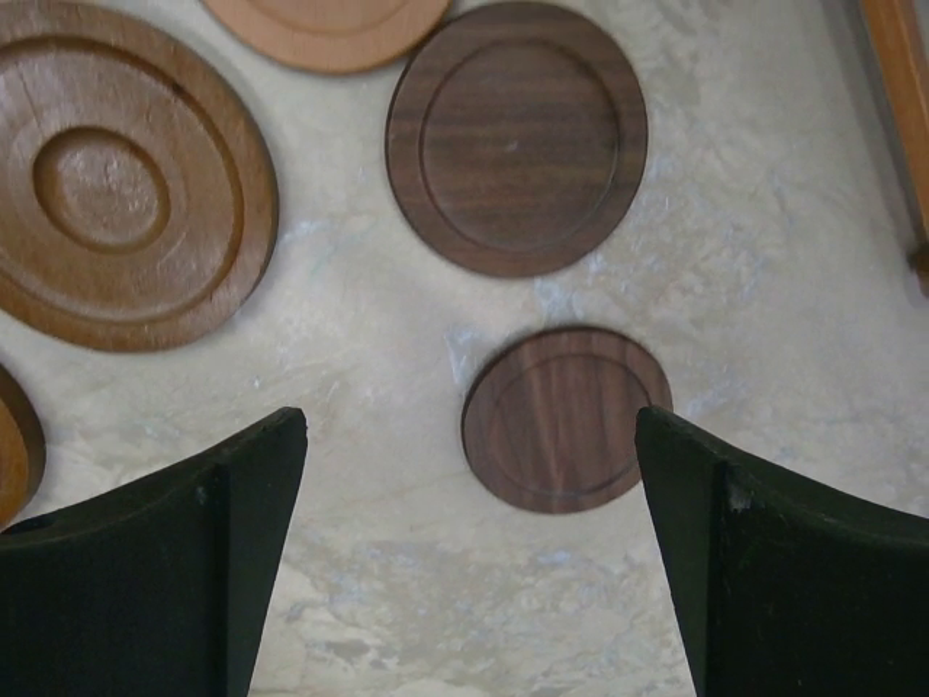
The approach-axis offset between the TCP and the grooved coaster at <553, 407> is 49 mm.
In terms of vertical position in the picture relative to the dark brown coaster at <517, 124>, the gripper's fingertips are further down.
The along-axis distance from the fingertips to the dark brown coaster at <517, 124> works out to 98 mm.
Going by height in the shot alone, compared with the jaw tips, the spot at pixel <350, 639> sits lower.
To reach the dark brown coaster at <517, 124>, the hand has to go right.
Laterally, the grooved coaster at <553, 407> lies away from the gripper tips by 34 mm right.
